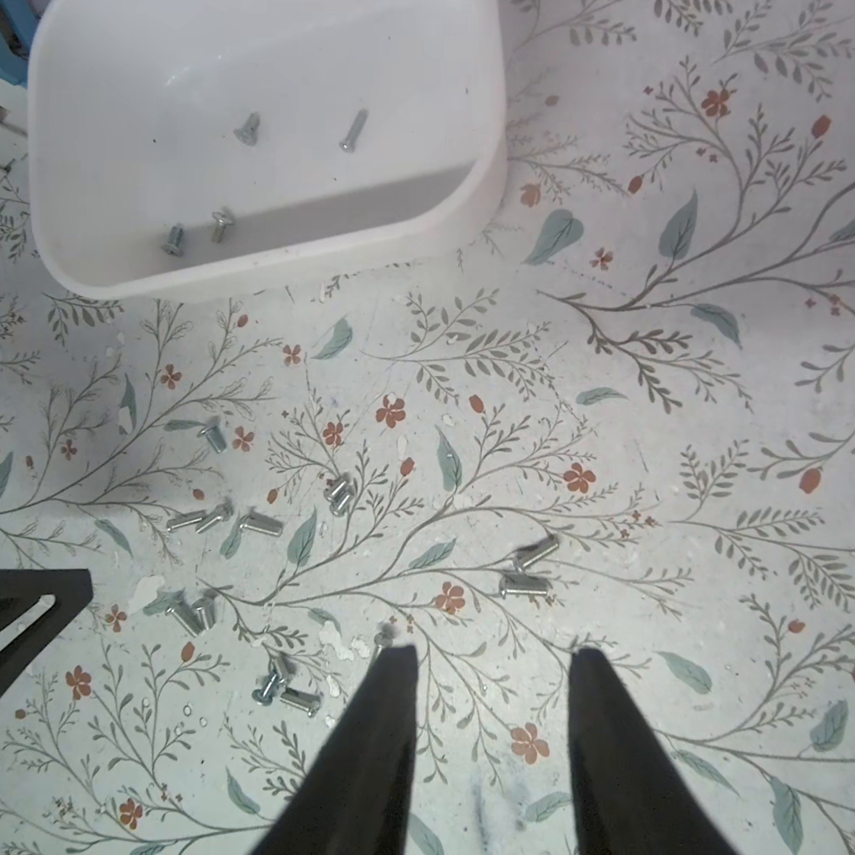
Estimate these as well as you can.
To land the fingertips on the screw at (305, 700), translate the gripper 10.3cm to the left, 18.2cm down and 11.7cm forward.
